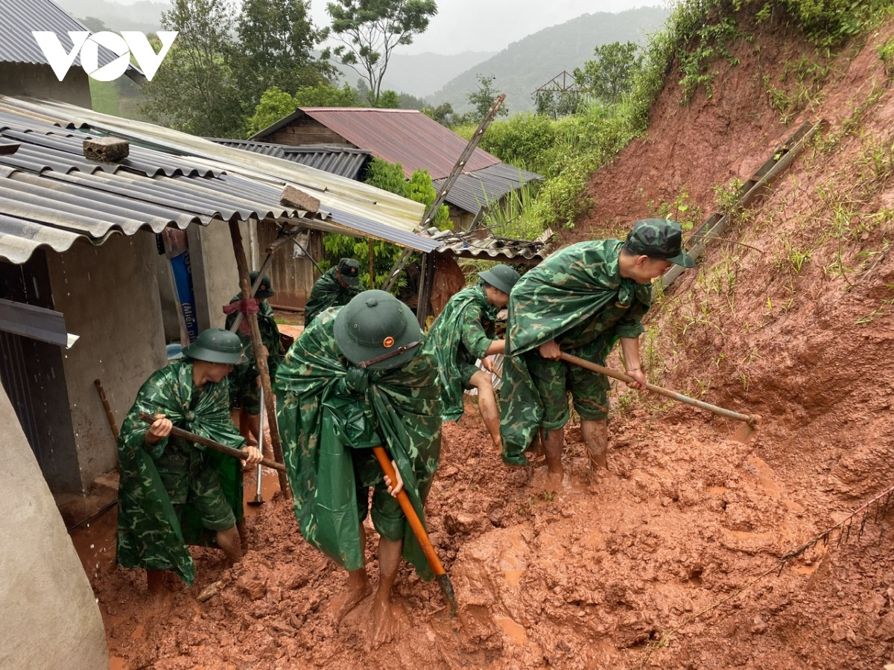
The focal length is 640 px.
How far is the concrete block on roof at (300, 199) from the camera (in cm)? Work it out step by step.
Opposite edges: (281, 194), (320, 207)
Real span ≈ 30.1 cm
Apparent span = √((320 − 281)² + (207 − 194)²) = 41 px
Depth = focal length × real span ÷ apparent span = 640 × 30.1 ÷ 41 = 469.9 cm
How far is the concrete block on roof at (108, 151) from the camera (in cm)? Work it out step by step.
Opposite edges: (82, 149), (129, 149)
Real span ≈ 31.8 cm
Apparent span = 129 − 82 = 47 px
Depth = focal length × real span ÷ apparent span = 640 × 31.8 ÷ 47 = 433.0 cm
